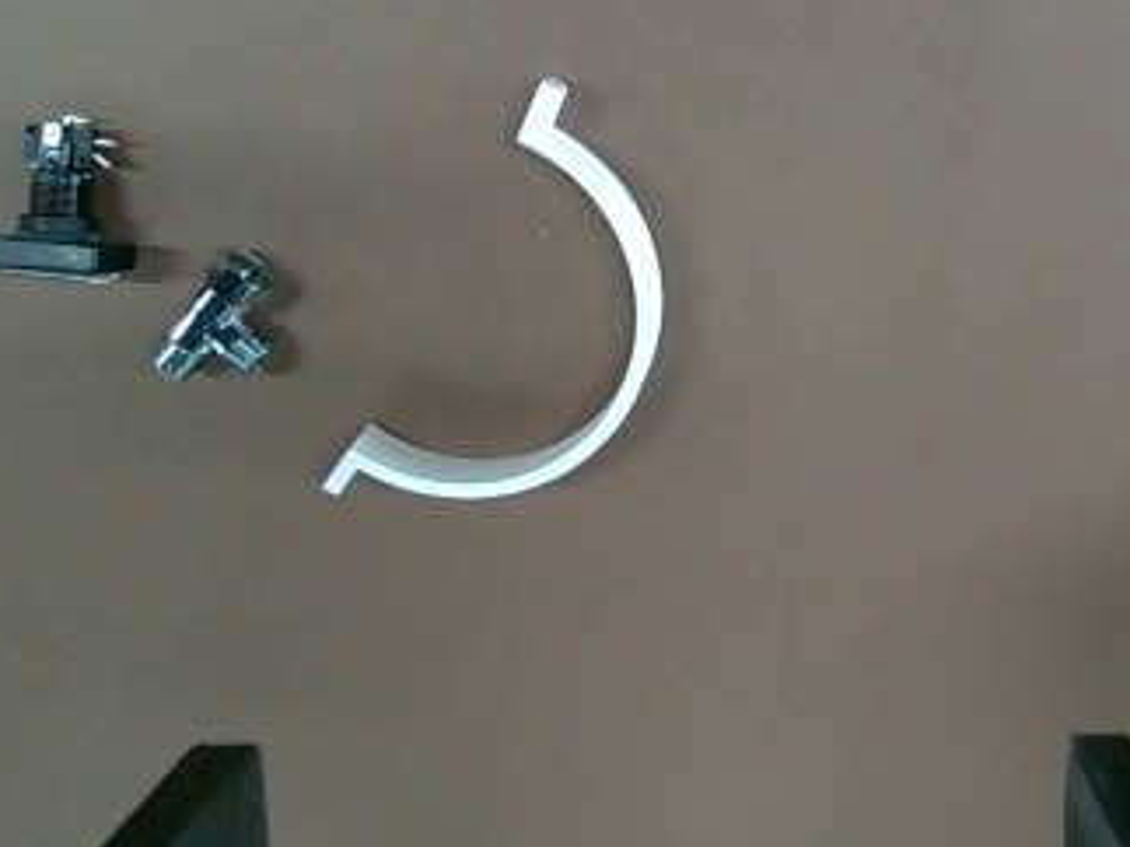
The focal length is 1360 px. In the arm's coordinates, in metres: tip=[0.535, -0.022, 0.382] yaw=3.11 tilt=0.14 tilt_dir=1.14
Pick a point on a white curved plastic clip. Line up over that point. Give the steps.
White curved plastic clip: pixel (379, 453)
Spot straight below the gripper: (787, 198)
Error right in the image ~ -0.173 m
Error up in the image ~ -0.105 m
Image right, in the arm's axes = (cos(yaw), sin(yaw)) = (cos(3.11), sin(3.11)) = (-1.000, 0.032)
Image up, in the arm's axes = (-sin(yaw), cos(yaw)) = (-0.032, -1.000)
Move = error right * image right + error up * image up = -0.173 * (-1.000, 0.032) + (-0.105) * (-0.032, -1.000) = (0.176, 0.099) m
New position = tip + move = (0.535, -0.022) + (0.176, 0.099) = (0.711, 0.077) m
Distance to move = sqrt(0.176**2 + 0.099**2) = 0.202 m
Already lined up (within 0.02 m)? 0.202 >= 0.02, so no
